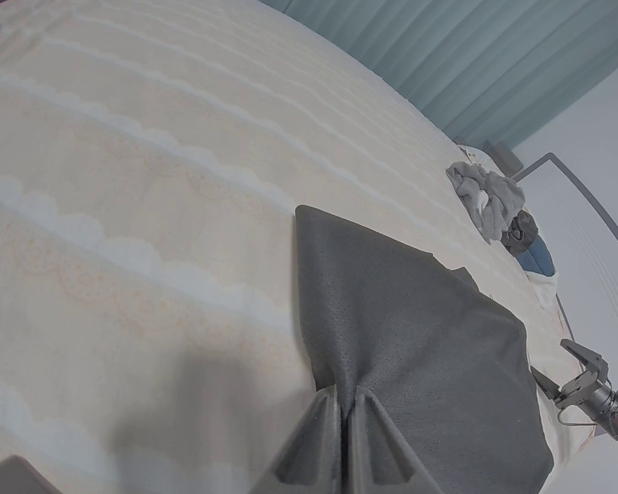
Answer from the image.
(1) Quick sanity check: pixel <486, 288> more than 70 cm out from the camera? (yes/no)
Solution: No.
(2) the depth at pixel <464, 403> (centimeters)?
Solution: Maybe 12.4 cm.
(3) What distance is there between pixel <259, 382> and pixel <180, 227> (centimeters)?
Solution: Looks like 8.0 cm.
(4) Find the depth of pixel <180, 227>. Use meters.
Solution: The camera is 0.110 m from pixel <180, 227>.
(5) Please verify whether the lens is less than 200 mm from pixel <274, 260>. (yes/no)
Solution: Yes.
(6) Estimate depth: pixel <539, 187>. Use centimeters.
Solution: That's 97.4 cm.
